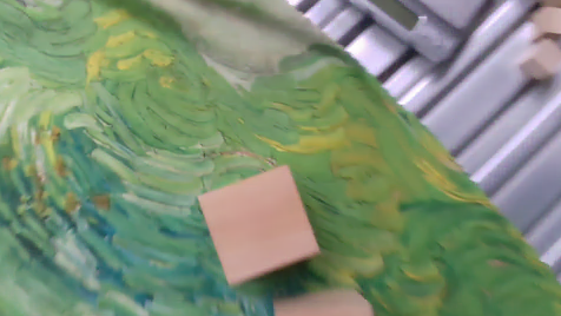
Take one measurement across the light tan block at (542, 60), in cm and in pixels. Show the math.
Physical size ~ 2.5 cm
Edge pixels: (530, 50), (556, 72)
Apparent size = sqrt((556 - 530)**2 + (72 - 50)**2) = 34 px
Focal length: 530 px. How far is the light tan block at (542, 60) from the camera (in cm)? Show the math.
Depth = focal length * physical size / apparent size = 530 * 2.5 / 34 = 39.0 cm
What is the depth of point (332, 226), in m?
0.39
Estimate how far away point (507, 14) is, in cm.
41.4
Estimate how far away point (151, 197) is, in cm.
38.5
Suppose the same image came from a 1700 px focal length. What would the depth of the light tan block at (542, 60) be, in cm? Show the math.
Depth = focal length * physical size / apparent size = 1700 * 2.5 / 34 = 125.0 cm
